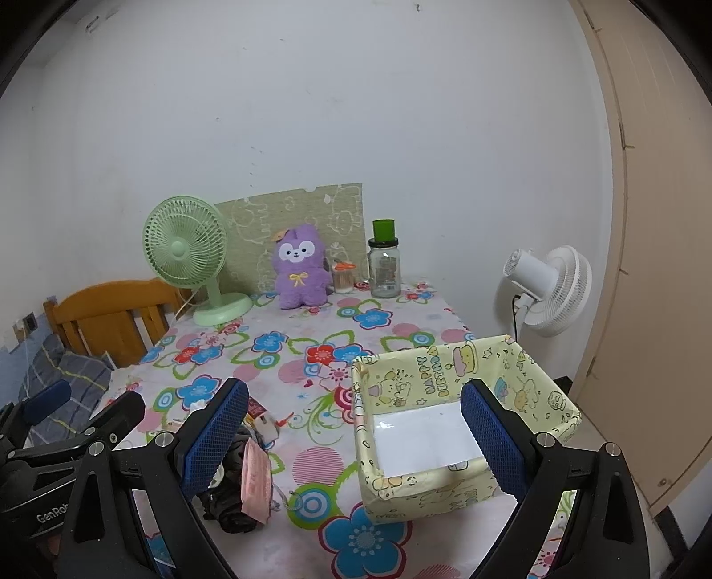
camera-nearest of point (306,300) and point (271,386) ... Point (271,386)
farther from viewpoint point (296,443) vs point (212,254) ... Point (212,254)
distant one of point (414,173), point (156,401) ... Point (414,173)
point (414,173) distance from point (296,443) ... 69.6 centimeters
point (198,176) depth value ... 62.9 centimeters
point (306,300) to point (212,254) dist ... 24.9 centimeters
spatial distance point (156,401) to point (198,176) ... 60.4 centimeters
